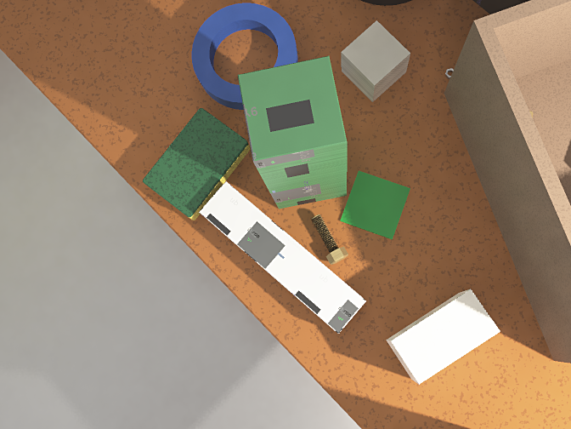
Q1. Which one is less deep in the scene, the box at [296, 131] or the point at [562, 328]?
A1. box at [296, 131]

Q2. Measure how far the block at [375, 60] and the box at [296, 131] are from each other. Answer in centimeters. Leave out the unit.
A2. 20.7

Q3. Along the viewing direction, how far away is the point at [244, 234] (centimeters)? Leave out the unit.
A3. 66.7

